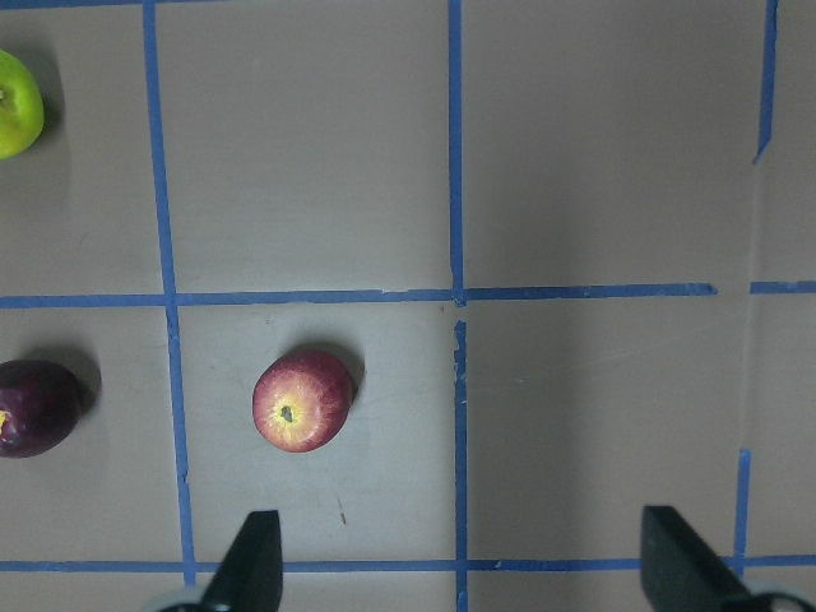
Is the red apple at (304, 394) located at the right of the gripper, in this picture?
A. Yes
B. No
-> B
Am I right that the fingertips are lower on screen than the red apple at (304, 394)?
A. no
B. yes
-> B
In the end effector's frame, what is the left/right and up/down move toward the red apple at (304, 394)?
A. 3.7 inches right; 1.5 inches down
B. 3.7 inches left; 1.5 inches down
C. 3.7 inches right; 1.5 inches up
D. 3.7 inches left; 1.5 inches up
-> B
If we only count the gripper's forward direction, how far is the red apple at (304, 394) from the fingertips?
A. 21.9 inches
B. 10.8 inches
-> B
